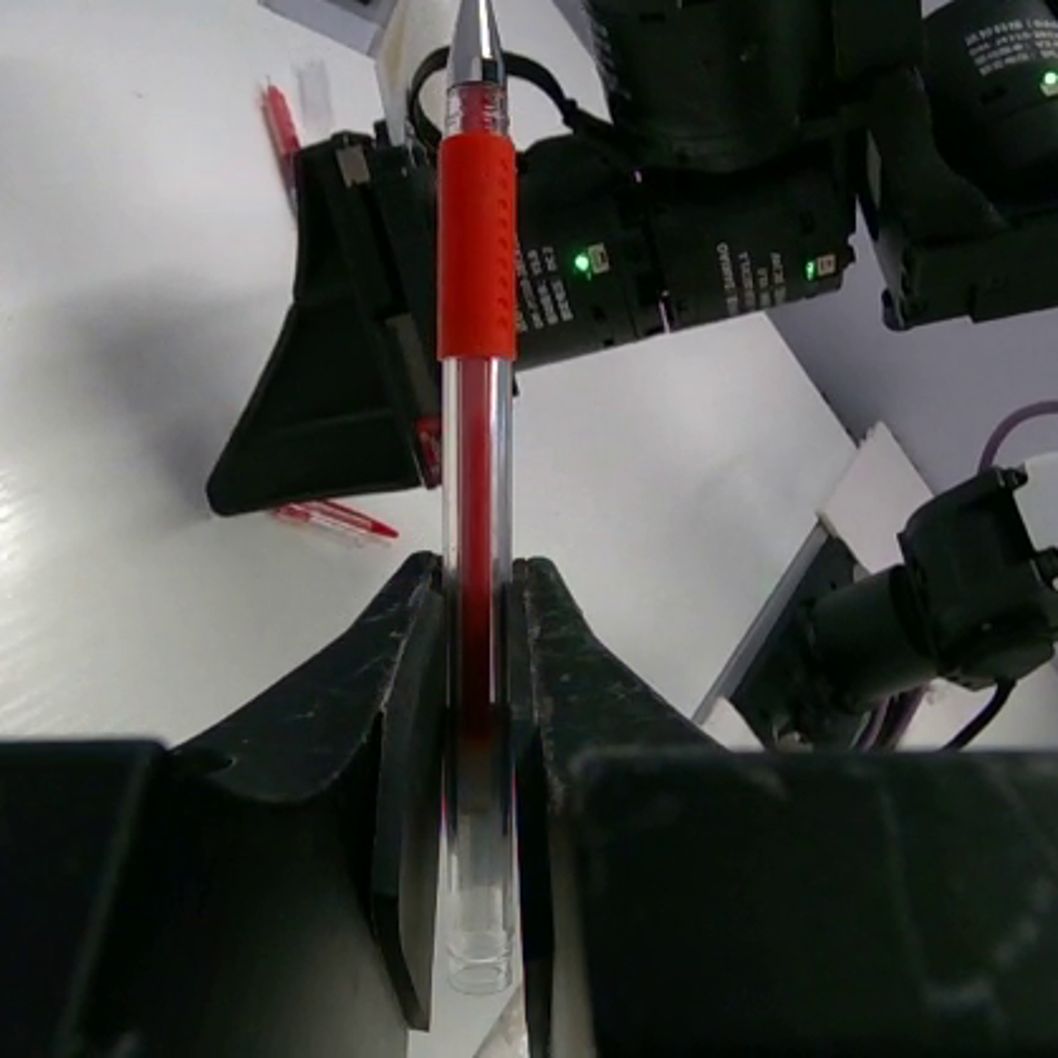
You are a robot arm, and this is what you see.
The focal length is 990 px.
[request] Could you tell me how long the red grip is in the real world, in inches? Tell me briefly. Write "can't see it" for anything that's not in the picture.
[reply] Roughly 1.2 inches.
